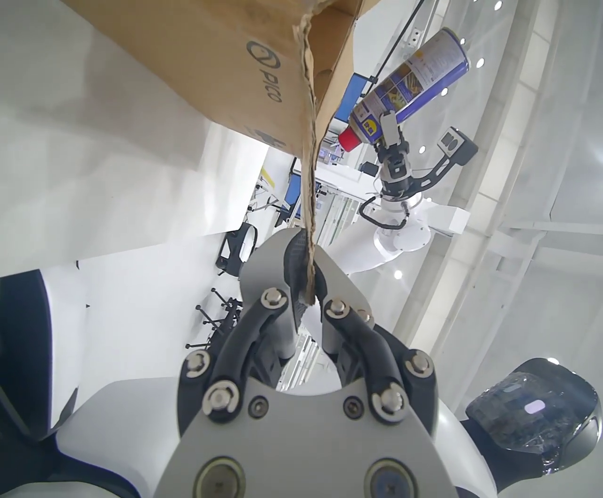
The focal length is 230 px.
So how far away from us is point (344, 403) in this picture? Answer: 60 millimeters
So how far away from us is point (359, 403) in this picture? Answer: 61 millimeters
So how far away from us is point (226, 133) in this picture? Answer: 438 millimeters
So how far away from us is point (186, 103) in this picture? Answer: 275 millimeters
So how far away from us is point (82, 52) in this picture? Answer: 137 millimeters
